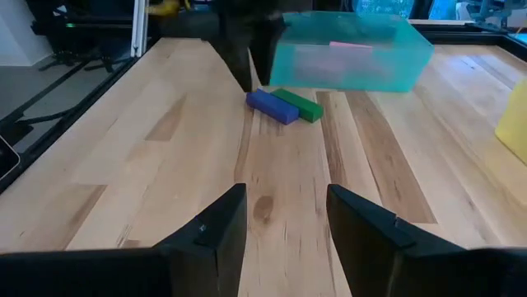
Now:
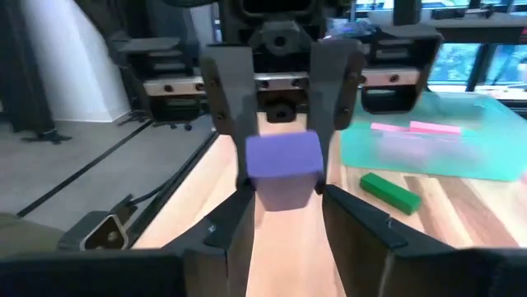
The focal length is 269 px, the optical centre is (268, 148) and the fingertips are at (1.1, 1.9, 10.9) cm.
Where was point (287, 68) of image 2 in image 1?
out of view
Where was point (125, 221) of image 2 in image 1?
[16, 139]
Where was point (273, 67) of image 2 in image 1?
out of view
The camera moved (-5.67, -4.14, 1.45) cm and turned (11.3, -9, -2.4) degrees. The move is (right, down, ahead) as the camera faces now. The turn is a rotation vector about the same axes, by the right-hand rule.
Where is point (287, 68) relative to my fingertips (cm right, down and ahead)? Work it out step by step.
Same point in image 1: out of view, so can't triangulate
Depth by eye ≈ 16.2 cm
Right of the camera = (x - centre x) * depth / focal length = (287 - 268) * 16.2 / 269 = 1.1 cm
Down from the camera = (y - centre y) * depth / focal length = (68 - 148) * 16.2 / 269 = -4.8 cm
From the fingertips = (right, down, depth) - fingertips = (1.1, -4.8, 16.2) - (1.1, 1.9, 10.9) = (0.0, -6.7, 5.3) cm
Between the fingers? no
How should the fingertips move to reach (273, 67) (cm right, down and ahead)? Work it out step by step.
Same point in image 1: out of view, so can't triangulate
Depth by eye ≈ 16.2 cm
Right of the camera = (x - centre x) * depth / focal length = (273 - 268) * 16.2 / 269 = 0.3 cm
Down from the camera = (y - centre y) * depth / focal length = (67 - 148) * 16.2 / 269 = -4.9 cm
From the fingertips = (right, down, depth) - fingertips = (0.3, -4.9, 16.2) - (1.1, 1.9, 10.9) = (-0.8, -6.8, 5.3) cm
Between the fingers? no
